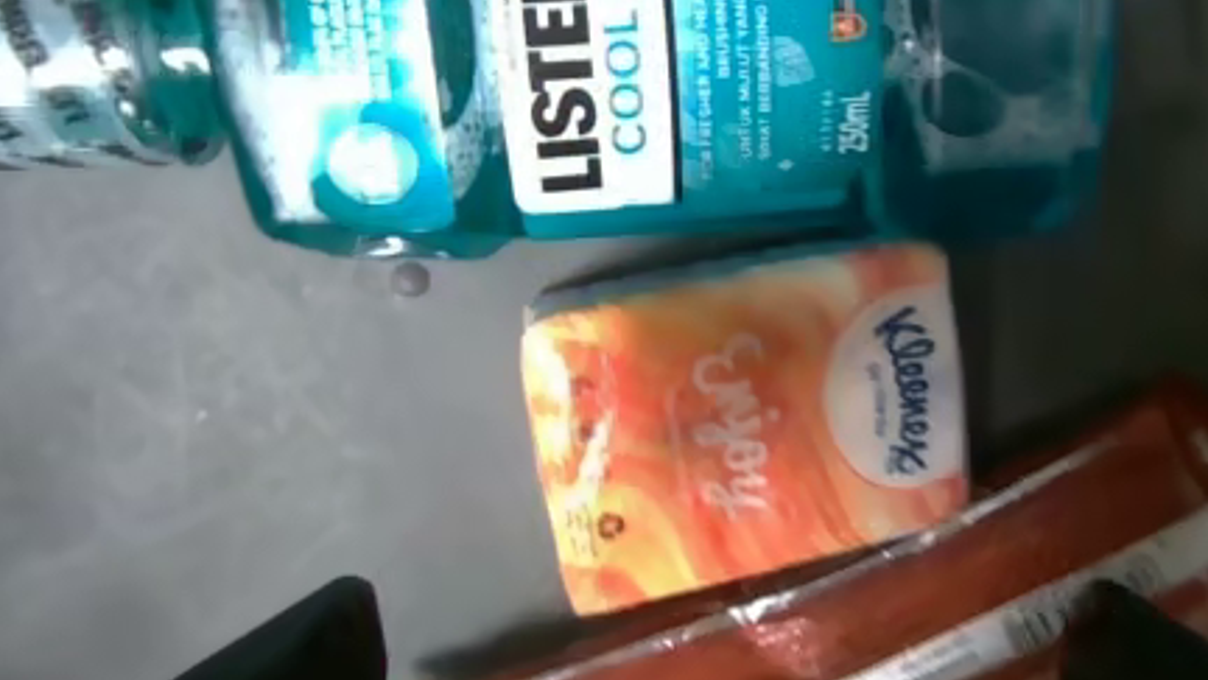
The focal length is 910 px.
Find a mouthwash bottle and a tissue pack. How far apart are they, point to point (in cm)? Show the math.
Mouthwash bottle: pixel (652, 15), depth ≈ 12.6 cm
Tissue pack: pixel (753, 423), depth ≈ 15.2 cm
Difference in the image plane ≈ 6.2 cm
Depth difference = 15.2 − 12.6 = 2.6 cm
Total distance = √(difference in the image plane² + depth difference²) = √(6.2² + 2.6²) = 6.7 cm
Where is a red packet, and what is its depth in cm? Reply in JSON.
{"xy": [879, 619], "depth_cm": 16.2}
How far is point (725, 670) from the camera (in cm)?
16.0
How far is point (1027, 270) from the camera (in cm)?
18.4
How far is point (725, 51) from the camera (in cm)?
12.9
